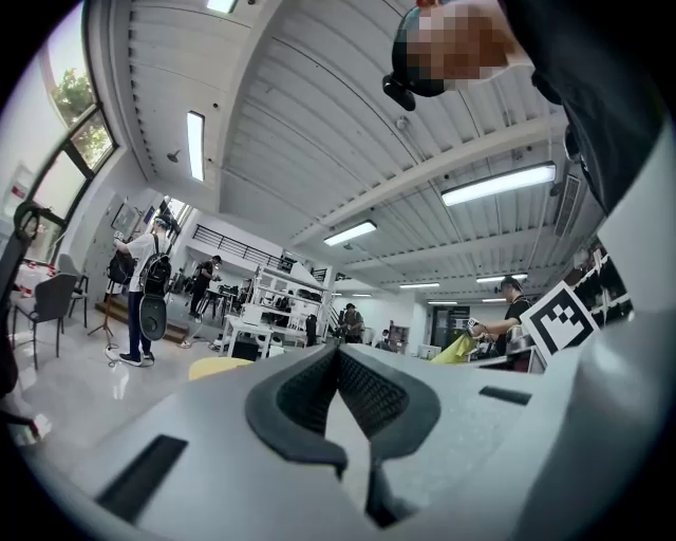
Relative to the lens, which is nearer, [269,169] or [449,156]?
[449,156]

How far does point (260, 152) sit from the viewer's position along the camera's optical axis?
167.5 centimetres

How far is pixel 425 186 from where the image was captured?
69.25 inches

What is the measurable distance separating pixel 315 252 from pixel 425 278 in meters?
3.578

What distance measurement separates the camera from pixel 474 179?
138.8cm

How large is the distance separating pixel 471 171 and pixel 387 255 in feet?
8.799

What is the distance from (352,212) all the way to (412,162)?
110.6cm

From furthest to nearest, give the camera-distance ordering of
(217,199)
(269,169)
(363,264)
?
(363,264) → (217,199) → (269,169)

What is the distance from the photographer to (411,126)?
1127 mm

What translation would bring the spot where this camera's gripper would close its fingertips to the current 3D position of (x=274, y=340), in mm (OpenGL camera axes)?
(-1372, -1527, -3028)

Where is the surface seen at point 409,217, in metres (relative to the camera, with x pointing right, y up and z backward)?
(1.165, 0.821, -2.389)

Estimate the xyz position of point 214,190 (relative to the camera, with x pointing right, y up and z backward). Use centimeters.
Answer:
(-211.8, 133.7, -220.5)

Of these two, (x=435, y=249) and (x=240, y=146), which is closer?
(x=240, y=146)

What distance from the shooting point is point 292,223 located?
328.9 cm

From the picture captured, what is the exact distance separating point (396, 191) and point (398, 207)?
0.520 metres

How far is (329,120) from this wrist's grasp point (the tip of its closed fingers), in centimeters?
188.2

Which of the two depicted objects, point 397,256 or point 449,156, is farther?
point 397,256

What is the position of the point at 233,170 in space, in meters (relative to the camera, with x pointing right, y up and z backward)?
(-1.604, 1.512, -1.997)

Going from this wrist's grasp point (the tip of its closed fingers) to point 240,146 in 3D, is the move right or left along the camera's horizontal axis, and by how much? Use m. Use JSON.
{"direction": "left", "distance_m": 1.261}

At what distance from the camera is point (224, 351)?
93.53 inches

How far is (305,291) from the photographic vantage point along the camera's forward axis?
12.589 ft

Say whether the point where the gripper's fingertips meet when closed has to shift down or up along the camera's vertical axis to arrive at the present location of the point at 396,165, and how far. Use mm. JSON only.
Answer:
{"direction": "up", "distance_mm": 1238}

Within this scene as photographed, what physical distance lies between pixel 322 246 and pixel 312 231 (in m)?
0.987

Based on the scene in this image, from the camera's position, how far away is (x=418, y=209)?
2.177m

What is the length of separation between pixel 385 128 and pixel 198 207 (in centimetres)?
363.6

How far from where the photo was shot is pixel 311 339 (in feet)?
10.345

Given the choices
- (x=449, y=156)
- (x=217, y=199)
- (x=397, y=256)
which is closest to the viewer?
(x=449, y=156)
